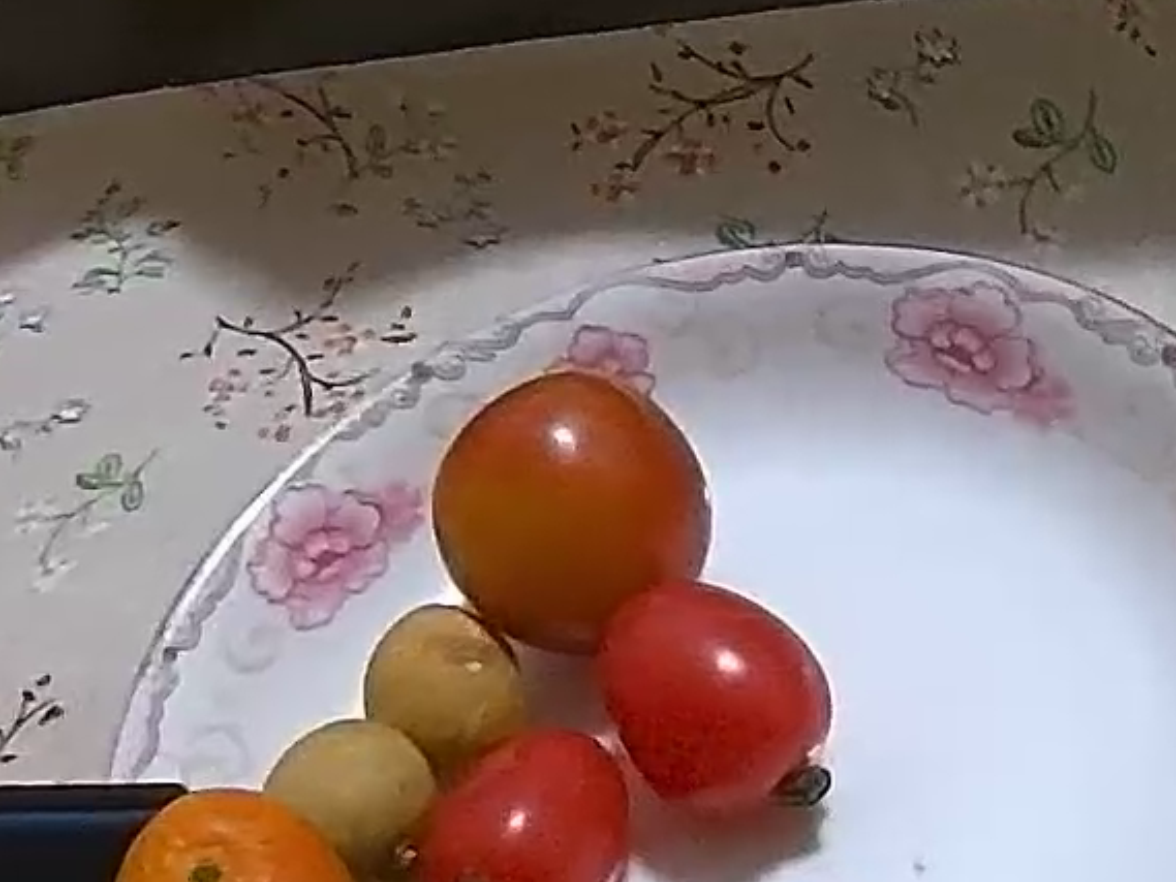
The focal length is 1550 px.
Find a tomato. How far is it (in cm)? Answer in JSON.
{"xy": [573, 494], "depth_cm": 22.0}
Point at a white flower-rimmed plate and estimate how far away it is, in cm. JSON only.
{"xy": [1090, 606], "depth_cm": 23.1}
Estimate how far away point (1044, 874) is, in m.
0.208
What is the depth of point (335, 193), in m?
0.356
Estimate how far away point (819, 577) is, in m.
0.247
